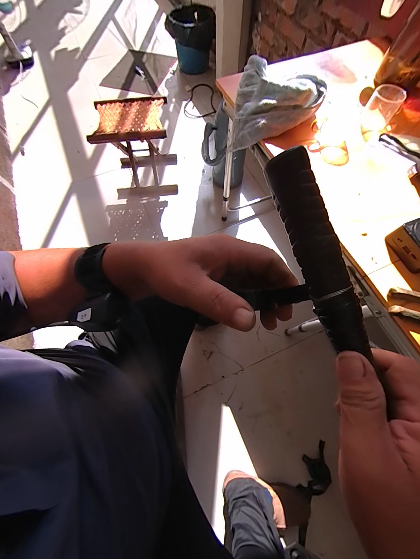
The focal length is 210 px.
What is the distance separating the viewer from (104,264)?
0.22 meters

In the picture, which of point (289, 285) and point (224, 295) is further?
point (289, 285)

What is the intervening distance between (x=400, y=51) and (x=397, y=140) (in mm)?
208

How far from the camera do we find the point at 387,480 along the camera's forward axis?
10.6cm

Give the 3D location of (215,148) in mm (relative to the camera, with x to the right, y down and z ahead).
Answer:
(25, -597, 948)

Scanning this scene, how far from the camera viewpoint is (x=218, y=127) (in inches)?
33.57

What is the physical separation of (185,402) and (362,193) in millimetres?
791

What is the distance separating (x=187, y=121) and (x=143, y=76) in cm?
59.7

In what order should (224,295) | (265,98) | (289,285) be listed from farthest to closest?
1. (265,98)
2. (289,285)
3. (224,295)

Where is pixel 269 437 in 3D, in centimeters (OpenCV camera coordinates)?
(19.4, 52.0, 68.7)

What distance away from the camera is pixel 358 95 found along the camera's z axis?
505mm

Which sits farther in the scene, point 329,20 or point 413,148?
point 329,20

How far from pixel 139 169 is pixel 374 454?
1352 mm

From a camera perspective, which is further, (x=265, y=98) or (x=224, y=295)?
(x=265, y=98)

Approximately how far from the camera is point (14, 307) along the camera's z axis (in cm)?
23.0

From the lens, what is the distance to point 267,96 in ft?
1.40

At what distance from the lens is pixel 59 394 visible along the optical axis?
218 millimetres

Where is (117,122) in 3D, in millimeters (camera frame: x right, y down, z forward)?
(-402, -684, 907)

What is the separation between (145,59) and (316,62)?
1.65 m

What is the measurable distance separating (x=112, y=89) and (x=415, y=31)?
1867 mm

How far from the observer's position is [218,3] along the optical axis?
1.02 metres

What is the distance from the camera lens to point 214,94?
1292 millimetres

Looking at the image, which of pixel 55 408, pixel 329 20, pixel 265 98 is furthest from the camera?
pixel 329 20
